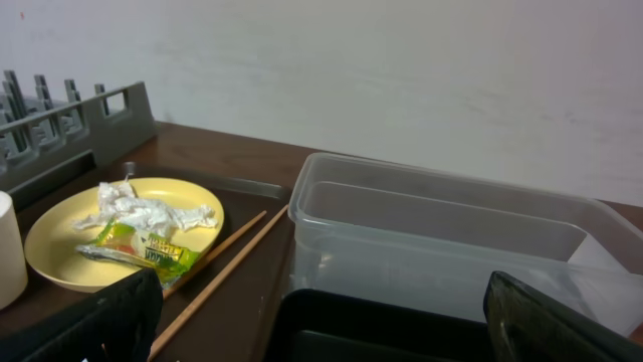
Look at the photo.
Ignoring sideways offset, the plate at 60,241 is ahead of the fingertips along the approach axis by 201 mm.
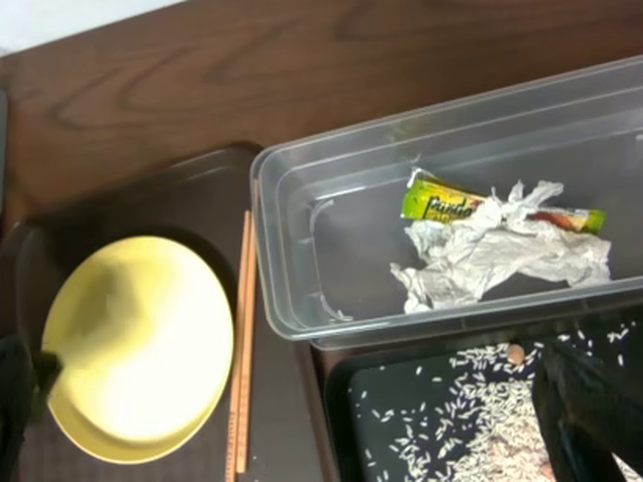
Ignoring sideways offset, the wrapper at 446,204 is ahead of the fingertips along the approach axis by 275 mm.
